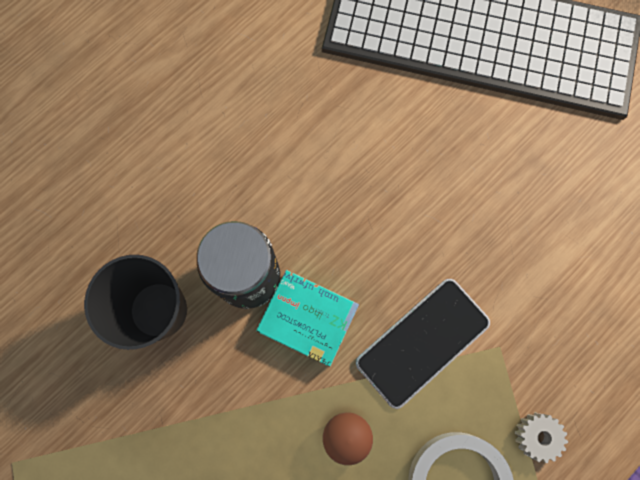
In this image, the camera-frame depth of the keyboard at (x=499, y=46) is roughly 0.722 meters.
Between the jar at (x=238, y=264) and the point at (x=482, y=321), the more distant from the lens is the point at (x=482, y=321).
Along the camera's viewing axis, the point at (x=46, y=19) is 0.740 meters out.
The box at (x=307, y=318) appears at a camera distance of 0.650 meters.
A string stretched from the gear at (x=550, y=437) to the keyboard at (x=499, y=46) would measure 0.433 meters.
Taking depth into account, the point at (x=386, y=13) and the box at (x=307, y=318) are 0.367 meters apart.
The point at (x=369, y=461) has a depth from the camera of 0.647 meters.
